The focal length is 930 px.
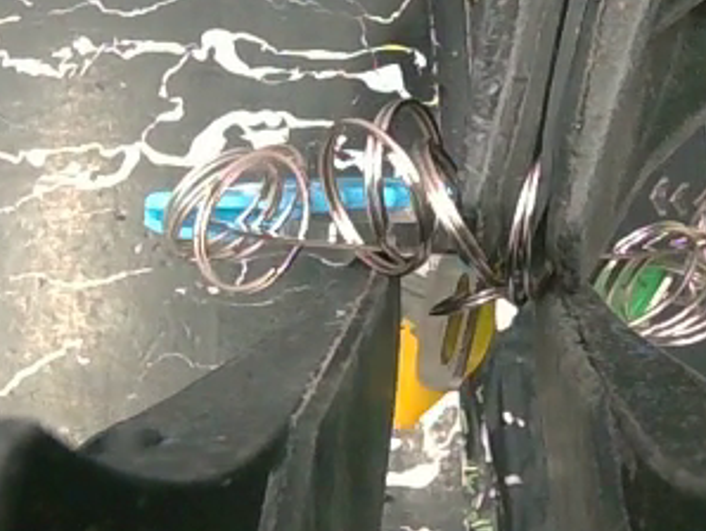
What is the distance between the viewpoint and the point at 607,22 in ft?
0.367

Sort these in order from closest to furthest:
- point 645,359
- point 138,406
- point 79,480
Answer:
point 79,480 → point 645,359 → point 138,406

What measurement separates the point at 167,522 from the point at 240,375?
47mm

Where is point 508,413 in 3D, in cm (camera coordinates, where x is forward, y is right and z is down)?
(41.7, 6.9, 6.5)

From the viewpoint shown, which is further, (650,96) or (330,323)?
(650,96)

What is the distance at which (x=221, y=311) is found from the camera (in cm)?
40.5

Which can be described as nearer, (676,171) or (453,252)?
(453,252)

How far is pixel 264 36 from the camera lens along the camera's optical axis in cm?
42.6

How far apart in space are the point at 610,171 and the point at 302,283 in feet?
0.982

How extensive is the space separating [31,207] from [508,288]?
320 mm

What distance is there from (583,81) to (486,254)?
25 mm

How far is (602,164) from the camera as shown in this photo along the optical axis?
11.3 centimetres

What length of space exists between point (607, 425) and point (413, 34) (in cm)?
37.7

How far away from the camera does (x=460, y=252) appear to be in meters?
0.121

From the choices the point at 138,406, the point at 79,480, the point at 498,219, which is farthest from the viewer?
the point at 138,406

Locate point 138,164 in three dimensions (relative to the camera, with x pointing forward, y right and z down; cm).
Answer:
(41.0, -9.1, -4.4)

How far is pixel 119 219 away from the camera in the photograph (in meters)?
0.406

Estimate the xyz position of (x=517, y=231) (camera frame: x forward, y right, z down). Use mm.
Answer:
(115, 21, -4)

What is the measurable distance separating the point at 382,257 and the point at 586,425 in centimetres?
5.6

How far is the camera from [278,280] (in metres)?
0.410

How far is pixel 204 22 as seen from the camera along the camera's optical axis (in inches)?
16.66

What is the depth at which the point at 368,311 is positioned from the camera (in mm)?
114

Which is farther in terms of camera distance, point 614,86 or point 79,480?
point 614,86
